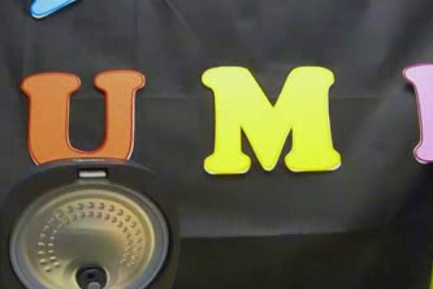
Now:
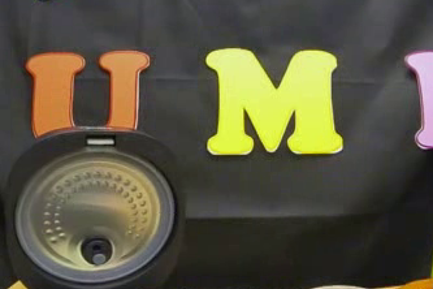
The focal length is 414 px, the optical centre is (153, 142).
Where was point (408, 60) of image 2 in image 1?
[406, 73]
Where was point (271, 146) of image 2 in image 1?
[268, 164]
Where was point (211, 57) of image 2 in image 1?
[207, 76]
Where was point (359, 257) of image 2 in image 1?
[358, 273]
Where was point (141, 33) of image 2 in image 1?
[136, 51]
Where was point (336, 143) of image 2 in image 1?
[334, 160]
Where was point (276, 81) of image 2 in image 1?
[272, 98]
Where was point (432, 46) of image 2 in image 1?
[430, 58]
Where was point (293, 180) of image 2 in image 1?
[291, 197]
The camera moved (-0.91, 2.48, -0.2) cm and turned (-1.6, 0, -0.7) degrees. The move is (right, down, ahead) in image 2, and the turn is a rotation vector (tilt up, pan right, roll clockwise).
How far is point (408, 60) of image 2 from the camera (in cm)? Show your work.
Same point in image 1: (406, 73)
Lens distortion: too large to triangulate
Depth by eye ≈ 89.7 cm
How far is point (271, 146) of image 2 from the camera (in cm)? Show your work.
Same point in image 1: (268, 164)
Lens distortion: small
With the camera's turn undone = (268, 164) rotated by (1.6, 0, 0.7) degrees = (268, 154)
Parallax in y = 154 - 146 = 8 px, too small to triangulate
Depth by eye ≈ 94.5 cm
